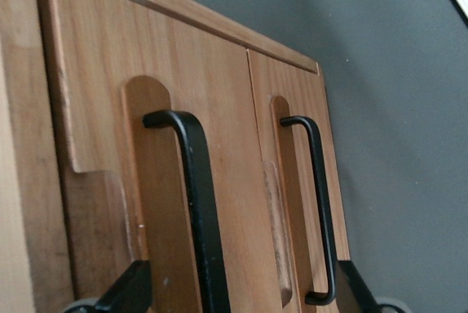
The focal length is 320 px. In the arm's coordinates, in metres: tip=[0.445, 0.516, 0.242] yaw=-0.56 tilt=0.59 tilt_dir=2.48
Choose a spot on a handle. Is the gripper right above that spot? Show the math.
Handle: pixel (187, 128)
Spot straight below the gripper: (374, 187)
Gap right in the image ≈ -0.019 m
Gap up in the image ≈ 0.068 m
Image right, in the arm's axes = (cos(yaw), sin(yaw)) = (cos(-0.56), sin(-0.56)) = (0.847, -0.531)
Image up, in the arm's axes = (-sin(yaw), cos(yaw)) = (0.531, 0.847)
Move = gap right * image right + gap up * image up = -0.019 * (0.847, -0.531) + 0.068 * (0.531, 0.847) = (0.020, 0.068) m
Target = tip + move = (0.445, 0.516) + (0.020, 0.068) = (0.465, 0.584) m
Length of the move = sqrt(0.020^2 + 0.068^2) = 0.071 m
Lined up (within 0.02 m)? 0.071 >= 0.02, so no
